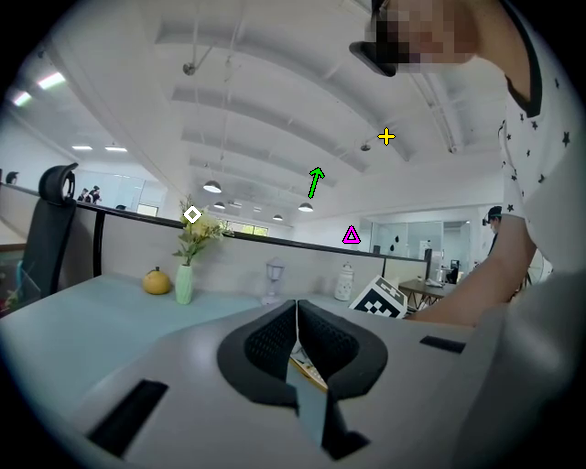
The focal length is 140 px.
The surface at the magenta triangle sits 14.6 ft from the camera.
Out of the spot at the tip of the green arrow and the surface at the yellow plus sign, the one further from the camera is the spot at the tip of the green arrow.
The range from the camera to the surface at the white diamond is 1.2 ft.
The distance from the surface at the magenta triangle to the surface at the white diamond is 15.3 ft.
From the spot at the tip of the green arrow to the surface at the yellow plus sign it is 7.8 ft.
